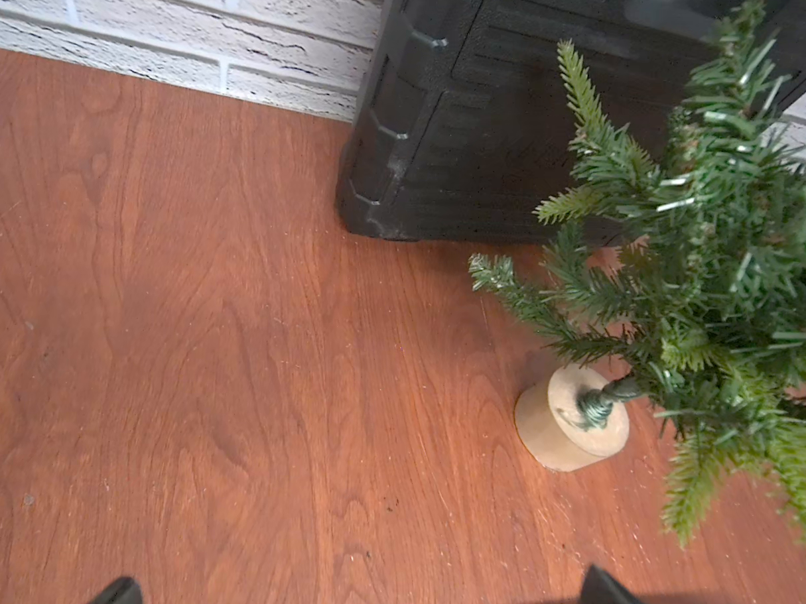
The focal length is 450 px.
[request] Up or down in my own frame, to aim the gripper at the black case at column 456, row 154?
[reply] up
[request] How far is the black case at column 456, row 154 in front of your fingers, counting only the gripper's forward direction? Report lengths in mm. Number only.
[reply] 308
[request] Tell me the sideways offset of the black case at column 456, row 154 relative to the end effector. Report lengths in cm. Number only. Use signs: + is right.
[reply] 7.1
